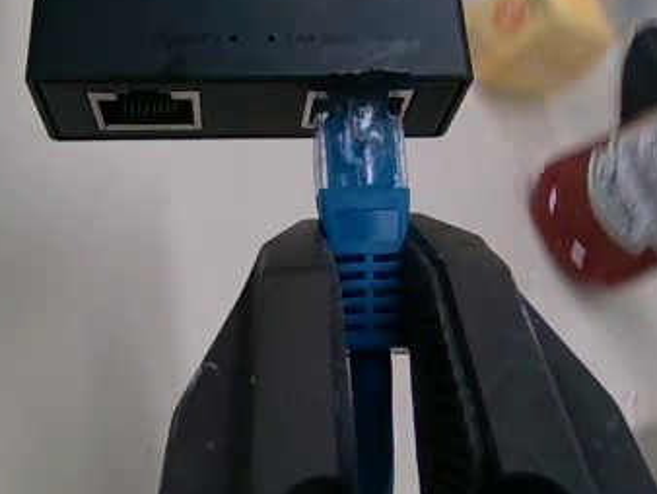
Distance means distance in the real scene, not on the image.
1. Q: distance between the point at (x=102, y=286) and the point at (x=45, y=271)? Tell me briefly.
Approximately 15 mm.
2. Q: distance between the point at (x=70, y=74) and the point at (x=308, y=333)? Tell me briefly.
Approximately 45 mm.
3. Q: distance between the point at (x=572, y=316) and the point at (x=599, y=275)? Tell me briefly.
Approximately 21 mm.
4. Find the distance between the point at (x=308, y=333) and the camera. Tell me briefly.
71 mm from the camera.
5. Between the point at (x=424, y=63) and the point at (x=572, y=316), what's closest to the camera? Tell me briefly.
The point at (x=424, y=63).
